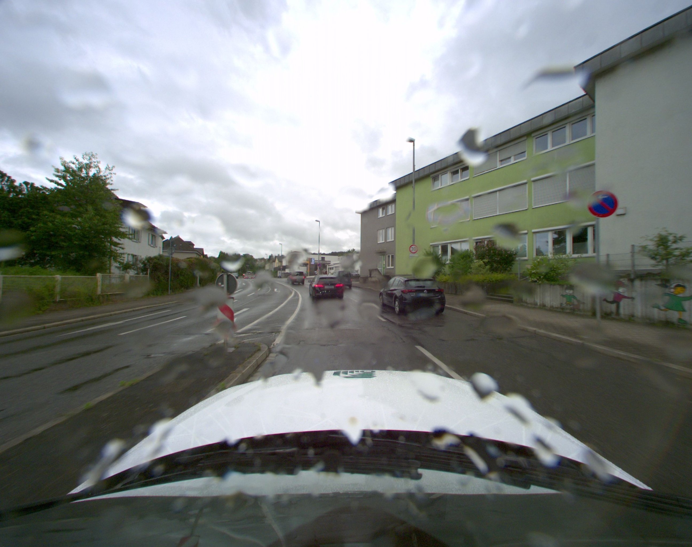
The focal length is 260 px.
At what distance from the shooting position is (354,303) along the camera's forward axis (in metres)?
14.5

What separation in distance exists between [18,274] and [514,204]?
1019 inches

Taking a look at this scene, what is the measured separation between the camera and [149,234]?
29.0m

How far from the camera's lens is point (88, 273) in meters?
14.9

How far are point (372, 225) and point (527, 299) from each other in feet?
82.8

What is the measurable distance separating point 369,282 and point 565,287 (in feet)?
80.3

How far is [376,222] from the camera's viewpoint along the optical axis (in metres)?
33.5

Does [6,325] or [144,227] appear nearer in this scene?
[6,325]

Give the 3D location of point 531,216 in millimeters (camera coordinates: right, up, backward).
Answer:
(11373, 3438, -16265)

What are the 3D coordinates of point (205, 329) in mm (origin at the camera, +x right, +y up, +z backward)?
(-2666, -1041, -4737)

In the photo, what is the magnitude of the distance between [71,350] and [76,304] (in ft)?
29.3

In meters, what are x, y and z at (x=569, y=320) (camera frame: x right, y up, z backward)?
(6.07, -1.34, -7.19)

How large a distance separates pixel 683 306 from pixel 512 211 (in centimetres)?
1243

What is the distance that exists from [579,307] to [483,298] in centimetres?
536

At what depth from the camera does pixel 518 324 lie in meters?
6.91

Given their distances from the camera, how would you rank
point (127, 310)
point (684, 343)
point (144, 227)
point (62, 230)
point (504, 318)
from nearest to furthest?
point (684, 343)
point (504, 318)
point (127, 310)
point (62, 230)
point (144, 227)

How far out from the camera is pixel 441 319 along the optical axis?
8.66 m

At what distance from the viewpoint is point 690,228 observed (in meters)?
9.55

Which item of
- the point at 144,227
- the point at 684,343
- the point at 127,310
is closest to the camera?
the point at 684,343

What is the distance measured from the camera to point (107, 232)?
14.8m

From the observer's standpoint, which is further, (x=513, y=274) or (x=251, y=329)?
(x=513, y=274)

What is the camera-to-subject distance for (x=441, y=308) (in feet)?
28.8

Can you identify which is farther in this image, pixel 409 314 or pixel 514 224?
pixel 514 224
